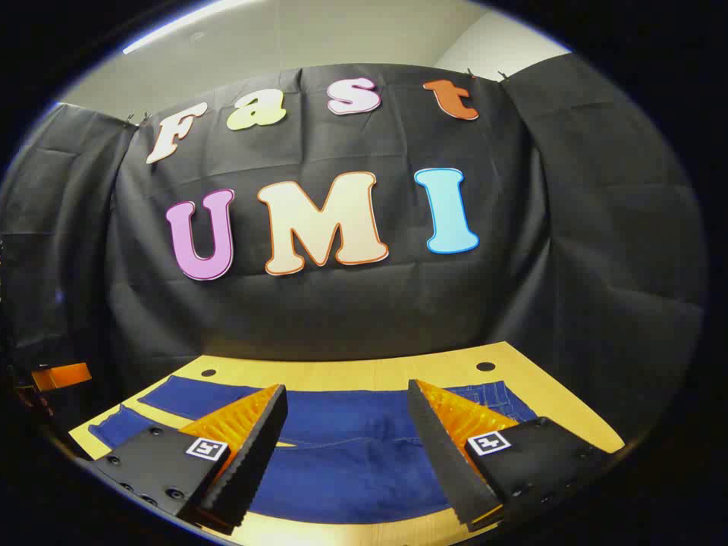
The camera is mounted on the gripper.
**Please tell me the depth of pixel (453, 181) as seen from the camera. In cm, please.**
That's 67.1 centimetres.

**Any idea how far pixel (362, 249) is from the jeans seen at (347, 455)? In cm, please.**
The distance is about 57.8 centimetres.

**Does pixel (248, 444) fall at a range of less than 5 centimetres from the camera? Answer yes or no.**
No.

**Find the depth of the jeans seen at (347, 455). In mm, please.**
I'd estimate 297 millimetres.

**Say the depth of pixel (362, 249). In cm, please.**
I'd say 69.0 centimetres.

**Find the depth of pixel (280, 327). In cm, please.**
I'd say 70.9 centimetres.

